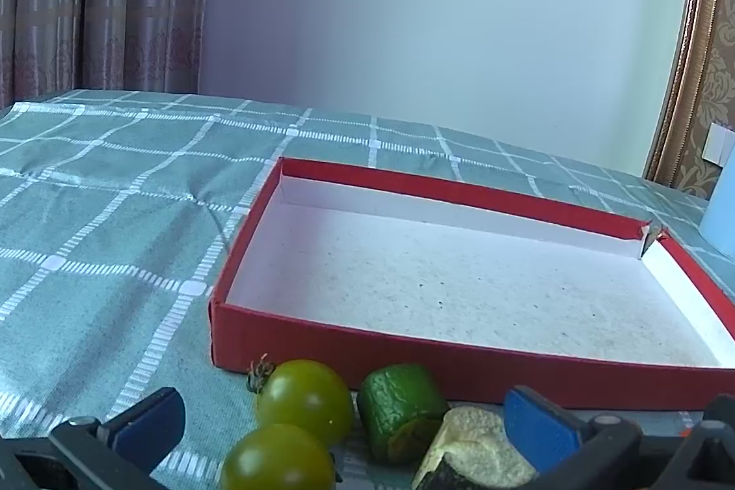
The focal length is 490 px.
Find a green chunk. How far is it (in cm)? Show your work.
Location: (400, 403)
Edge pixels: (363, 425), (444, 400)
Size in the image = sqrt((444 - 363)^2 + (425 - 400)^2) = 85 px
Actual size: about 3.0 cm
Depth = focal length * actual size / size in the image = 490 * 3.0 / 85 = 17.3 cm
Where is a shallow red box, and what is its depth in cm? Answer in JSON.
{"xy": [353, 269], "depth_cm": 28.4}
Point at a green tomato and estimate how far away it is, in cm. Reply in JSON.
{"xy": [278, 474], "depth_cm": 12.8}
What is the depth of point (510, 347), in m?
0.241
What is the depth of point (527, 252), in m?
0.342
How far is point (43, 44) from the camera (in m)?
0.719
